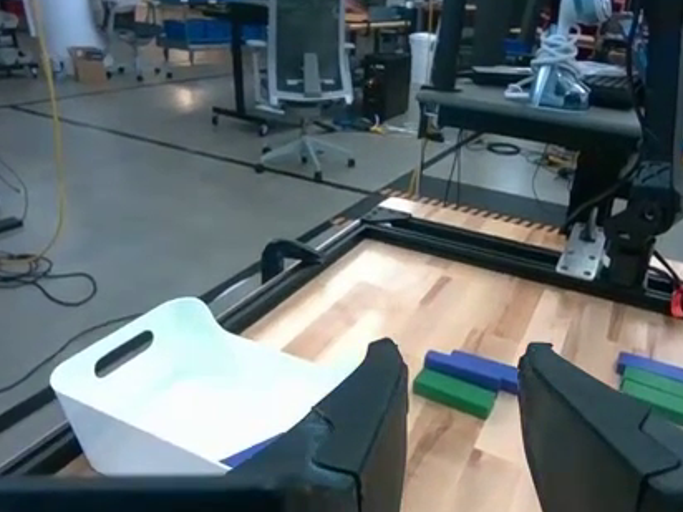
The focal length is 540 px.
Find the depth of the point at (402,232).
Answer: 2.6 feet
the camera and the point at (406,181) less than 30 feet apart? True or false?
Answer: True
I'd like the distance from the camera to the point at (466,254).
Answer: 2.4 feet
